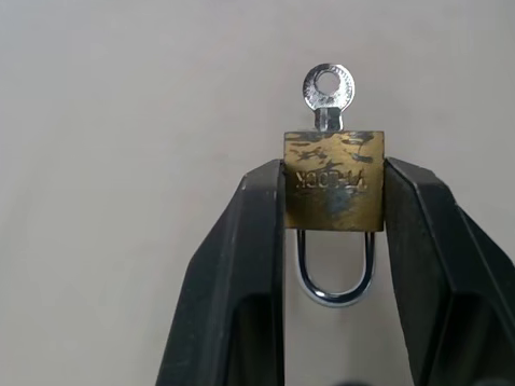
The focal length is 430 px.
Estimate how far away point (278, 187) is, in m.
0.09
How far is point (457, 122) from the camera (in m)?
0.14
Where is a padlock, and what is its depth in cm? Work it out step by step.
Pixel: (334, 166)
Edges: (331, 305), (335, 65)
Apparent size = √((335 − 331)² + (305 − 65)²) = 240 px
Physical size ≈ 5.6 cm
Depth = focal length × physical size / apparent size = 430 × 5.6 / 240 = 10.0 cm
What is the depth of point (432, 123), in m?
0.14
